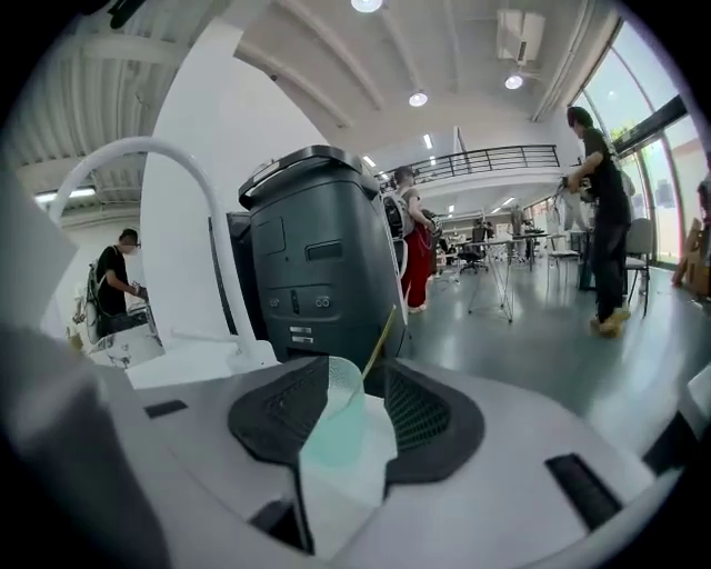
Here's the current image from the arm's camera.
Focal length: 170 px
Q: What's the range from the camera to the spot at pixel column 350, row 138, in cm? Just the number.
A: 485.4
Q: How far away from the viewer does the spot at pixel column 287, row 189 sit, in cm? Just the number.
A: 51.8
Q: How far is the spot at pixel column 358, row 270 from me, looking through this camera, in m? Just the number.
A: 0.515
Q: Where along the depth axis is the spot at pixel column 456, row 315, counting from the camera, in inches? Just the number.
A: 59.6
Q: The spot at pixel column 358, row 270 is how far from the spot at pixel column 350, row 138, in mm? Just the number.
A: 6534
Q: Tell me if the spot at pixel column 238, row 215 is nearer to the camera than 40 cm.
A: no
